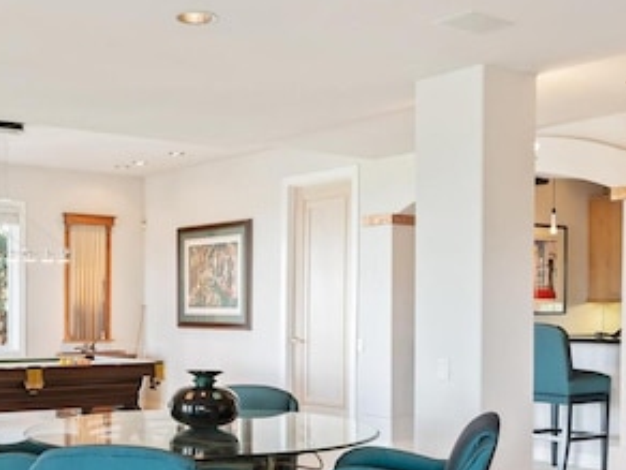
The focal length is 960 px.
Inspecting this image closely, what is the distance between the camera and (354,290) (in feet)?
27.7

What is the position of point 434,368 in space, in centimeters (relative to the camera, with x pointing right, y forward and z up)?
(62, 501, -69)

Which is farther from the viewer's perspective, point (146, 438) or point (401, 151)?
point (401, 151)

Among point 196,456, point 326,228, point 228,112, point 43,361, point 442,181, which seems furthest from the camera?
point 326,228

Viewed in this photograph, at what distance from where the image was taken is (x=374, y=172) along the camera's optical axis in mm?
8278

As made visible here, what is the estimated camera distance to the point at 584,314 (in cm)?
998

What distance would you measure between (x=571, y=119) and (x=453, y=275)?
82.8 inches

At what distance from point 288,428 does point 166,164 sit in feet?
20.2

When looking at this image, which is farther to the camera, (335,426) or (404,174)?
(404,174)

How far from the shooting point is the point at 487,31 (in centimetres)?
437

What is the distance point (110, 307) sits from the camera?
34.3 ft

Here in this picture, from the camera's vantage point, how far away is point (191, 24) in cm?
419

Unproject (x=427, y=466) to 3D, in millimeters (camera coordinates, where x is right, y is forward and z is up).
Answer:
(468, 3921, -948)

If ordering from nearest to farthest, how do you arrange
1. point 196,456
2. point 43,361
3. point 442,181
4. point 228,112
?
point 196,456 < point 442,181 < point 228,112 < point 43,361

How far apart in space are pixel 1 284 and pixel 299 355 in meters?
3.30

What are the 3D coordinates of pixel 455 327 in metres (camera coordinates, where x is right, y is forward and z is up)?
(0.72, 4.93, -0.47)

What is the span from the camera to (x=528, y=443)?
5.00 m

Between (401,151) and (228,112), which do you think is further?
(401,151)

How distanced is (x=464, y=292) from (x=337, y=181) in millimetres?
3882

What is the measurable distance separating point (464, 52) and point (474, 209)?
754mm

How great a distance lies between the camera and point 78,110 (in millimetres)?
5956

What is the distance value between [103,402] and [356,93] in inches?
123

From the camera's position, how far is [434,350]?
198 inches
